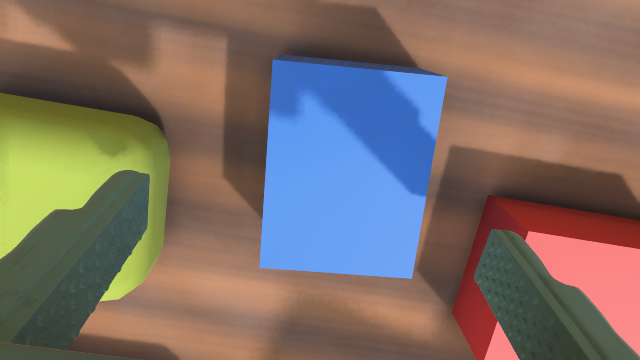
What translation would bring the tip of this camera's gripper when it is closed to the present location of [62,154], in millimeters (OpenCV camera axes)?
(-94, -25, 17)

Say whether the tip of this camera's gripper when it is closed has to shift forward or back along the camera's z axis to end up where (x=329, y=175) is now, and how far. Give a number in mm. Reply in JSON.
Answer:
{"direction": "forward", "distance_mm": 30}

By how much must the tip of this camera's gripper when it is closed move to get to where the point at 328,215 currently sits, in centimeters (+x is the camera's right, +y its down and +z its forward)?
(0.3, -0.1, 3.5)

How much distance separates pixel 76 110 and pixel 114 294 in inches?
3.05

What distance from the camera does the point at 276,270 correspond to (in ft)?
0.802

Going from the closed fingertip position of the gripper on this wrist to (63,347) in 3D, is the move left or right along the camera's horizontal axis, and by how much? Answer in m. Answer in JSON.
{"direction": "left", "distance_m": 0.055}

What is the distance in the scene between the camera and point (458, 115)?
0.222 m

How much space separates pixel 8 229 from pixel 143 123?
2.53 inches

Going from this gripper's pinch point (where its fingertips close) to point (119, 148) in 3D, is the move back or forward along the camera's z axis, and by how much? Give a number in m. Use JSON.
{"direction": "forward", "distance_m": 0.022}

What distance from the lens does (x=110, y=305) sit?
248mm

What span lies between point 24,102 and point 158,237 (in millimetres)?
77

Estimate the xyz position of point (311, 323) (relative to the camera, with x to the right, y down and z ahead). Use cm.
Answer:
(-0.5, 7.9, 25.5)

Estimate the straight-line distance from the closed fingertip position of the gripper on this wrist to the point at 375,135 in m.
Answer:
0.047

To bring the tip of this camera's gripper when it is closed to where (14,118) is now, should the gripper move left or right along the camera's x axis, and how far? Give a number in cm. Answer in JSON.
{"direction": "left", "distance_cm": 11.4}

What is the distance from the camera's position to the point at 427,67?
215 millimetres

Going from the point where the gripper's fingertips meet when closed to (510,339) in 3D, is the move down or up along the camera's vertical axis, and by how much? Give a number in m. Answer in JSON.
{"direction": "down", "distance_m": 0.030}

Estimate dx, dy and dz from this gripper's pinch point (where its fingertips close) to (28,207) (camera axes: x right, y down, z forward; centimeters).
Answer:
(-10.9, -0.6, 2.0)

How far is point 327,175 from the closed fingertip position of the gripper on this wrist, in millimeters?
35

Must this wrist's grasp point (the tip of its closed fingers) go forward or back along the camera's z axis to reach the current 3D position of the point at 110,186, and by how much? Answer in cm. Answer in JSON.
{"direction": "back", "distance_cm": 2.3}

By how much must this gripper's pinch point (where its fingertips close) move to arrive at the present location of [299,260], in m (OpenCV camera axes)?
(-0.009, 0.018, 0.041)
